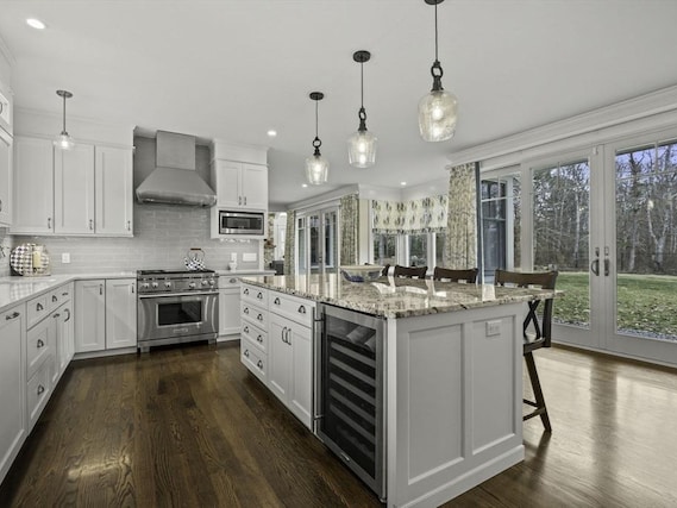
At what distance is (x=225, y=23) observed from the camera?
2.33 m

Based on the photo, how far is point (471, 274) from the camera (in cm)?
277

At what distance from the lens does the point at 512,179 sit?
5.02m

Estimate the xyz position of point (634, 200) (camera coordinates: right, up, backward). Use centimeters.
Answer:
(306, 55, -378)

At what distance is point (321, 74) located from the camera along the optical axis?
9.86 feet

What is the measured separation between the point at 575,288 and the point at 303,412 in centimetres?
368

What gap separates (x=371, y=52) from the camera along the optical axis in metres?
2.70

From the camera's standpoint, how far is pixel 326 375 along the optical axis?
1.99 metres

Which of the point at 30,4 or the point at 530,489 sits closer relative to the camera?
the point at 530,489

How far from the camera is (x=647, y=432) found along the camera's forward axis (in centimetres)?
225

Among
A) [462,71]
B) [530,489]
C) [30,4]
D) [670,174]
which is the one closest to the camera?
[530,489]

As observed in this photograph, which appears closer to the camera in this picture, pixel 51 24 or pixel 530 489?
pixel 530 489

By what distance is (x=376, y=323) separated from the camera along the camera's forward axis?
1549 millimetres

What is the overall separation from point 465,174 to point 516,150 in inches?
31.4

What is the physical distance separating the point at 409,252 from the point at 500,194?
3040 millimetres

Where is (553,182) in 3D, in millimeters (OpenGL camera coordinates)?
(2633, 873, -4460)

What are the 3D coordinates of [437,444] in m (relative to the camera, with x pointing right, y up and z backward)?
(0.43, -0.84, -1.59)

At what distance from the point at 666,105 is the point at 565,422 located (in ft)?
10.2

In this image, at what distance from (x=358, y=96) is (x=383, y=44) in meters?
0.87

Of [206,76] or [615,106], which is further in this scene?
[615,106]

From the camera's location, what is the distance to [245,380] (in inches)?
124

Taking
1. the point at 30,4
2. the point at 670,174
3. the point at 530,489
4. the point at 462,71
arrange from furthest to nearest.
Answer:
the point at 670,174 > the point at 462,71 > the point at 30,4 > the point at 530,489

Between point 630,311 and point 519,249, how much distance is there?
4.59ft
